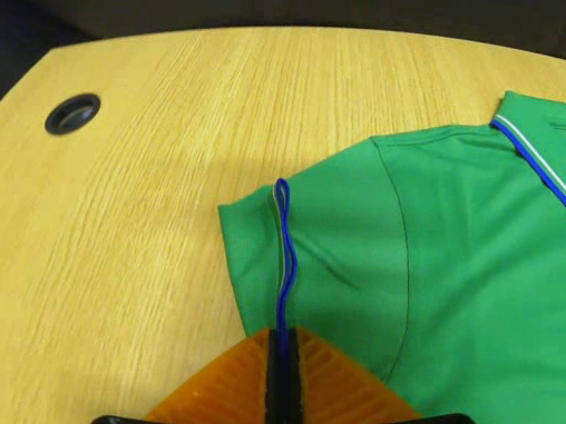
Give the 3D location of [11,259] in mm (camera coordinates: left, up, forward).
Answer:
(176, -38, 181)

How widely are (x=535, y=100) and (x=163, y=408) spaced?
309mm

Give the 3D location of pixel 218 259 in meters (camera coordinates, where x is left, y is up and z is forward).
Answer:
(0.032, -0.028, 0.177)

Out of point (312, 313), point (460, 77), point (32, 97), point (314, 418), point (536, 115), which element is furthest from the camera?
point (32, 97)

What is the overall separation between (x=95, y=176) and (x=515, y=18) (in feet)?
1.302

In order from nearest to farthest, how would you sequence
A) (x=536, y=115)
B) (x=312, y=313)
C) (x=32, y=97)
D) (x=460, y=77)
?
(x=312, y=313) < (x=536, y=115) < (x=460, y=77) < (x=32, y=97)

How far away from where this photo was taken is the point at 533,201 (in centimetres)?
17.2

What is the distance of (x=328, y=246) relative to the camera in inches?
6.69

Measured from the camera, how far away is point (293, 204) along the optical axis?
0.186 metres

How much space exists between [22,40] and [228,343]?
1.510 feet

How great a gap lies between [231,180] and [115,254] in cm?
8.3

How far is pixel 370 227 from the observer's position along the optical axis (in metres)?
0.173

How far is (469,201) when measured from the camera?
17.7cm

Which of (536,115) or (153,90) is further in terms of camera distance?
(153,90)

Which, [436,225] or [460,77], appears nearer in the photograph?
[436,225]

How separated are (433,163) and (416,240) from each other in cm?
6.0

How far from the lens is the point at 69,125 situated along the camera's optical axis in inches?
9.84

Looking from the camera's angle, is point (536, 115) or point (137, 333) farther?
point (536, 115)

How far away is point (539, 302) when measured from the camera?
0.456 ft

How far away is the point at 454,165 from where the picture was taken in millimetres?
192

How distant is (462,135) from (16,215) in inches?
12.23

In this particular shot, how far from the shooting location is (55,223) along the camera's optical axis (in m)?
0.196

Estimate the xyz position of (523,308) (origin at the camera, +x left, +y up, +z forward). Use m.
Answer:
(-0.116, -0.055, 0.139)
